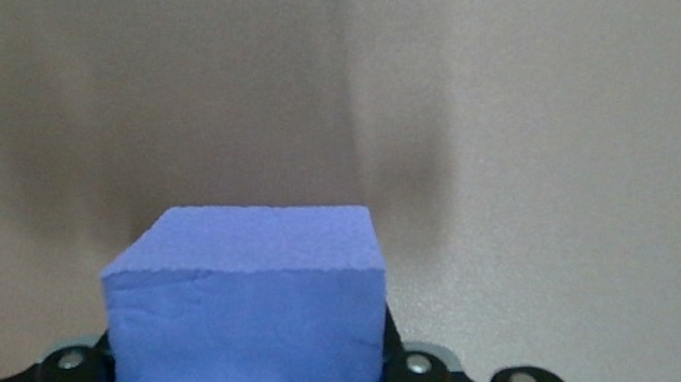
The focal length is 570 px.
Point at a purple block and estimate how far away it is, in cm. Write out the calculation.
Pixel: (245, 310)
Endpoints: (109, 334), (382, 334)
Size in the image = 382 - 109 = 273 px
Actual size ~ 5.3 cm
Distance from the camera = focal length * actual size / size in the image = 570 * 5.3 / 273 = 11.1 cm
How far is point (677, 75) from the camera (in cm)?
16.3
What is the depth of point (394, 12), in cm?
16.5
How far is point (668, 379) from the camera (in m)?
0.171
